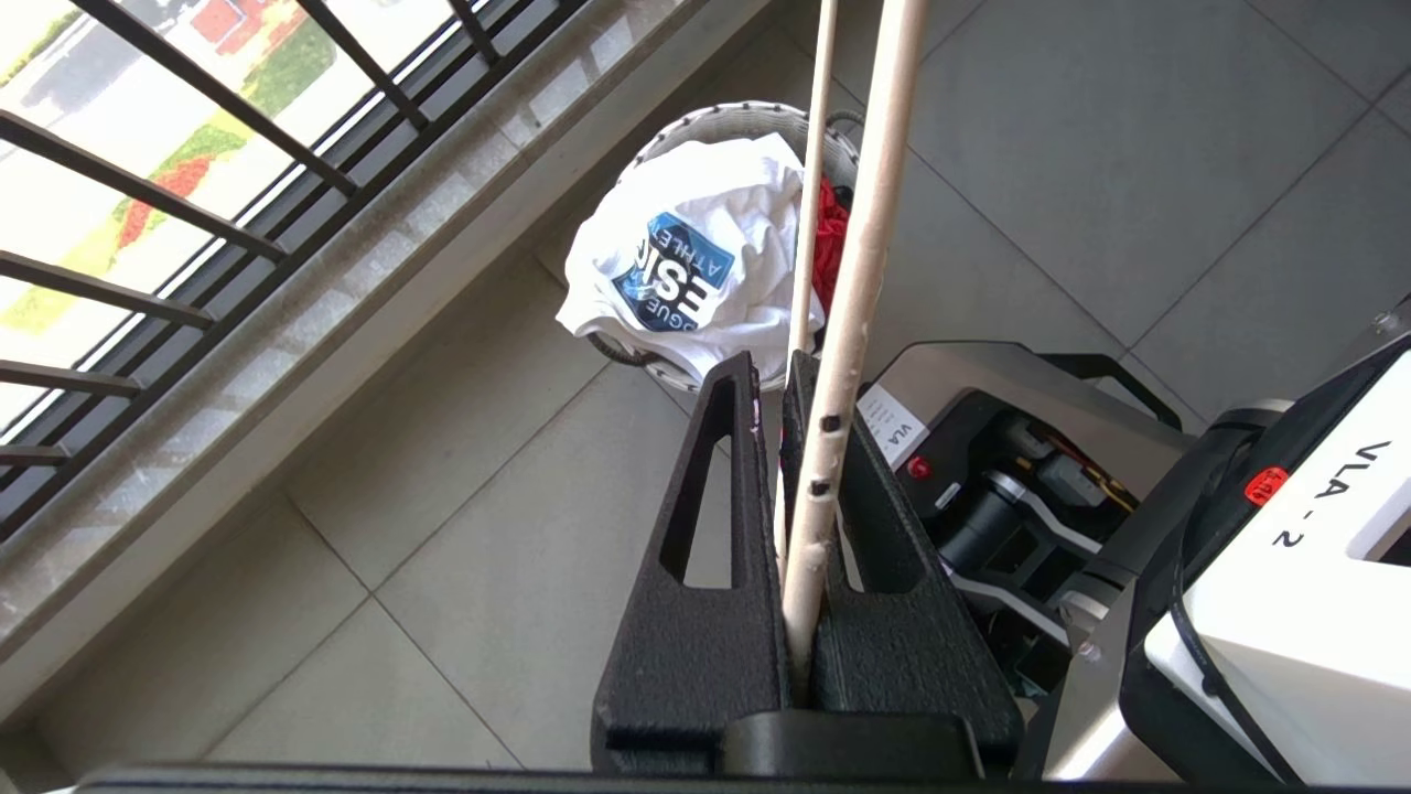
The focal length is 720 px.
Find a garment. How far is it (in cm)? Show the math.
Pixel: (678, 268)
Edge pixels: (669, 359), (689, 143)
Size in pixels = sqrt((689 - 669)**2 + (359 - 143)**2) = 217 px
True size ~ 25.6 cm
Depth = focal length * true size / size in pixels = 720 * 25.6 / 217 = 84.9 cm
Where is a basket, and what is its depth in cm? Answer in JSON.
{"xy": [742, 119], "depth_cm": 91.9}
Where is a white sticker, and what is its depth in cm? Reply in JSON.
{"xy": [898, 431], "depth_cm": 95.2}
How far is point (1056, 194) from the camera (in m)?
1.216
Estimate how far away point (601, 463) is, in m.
1.217
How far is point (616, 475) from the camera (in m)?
1.215
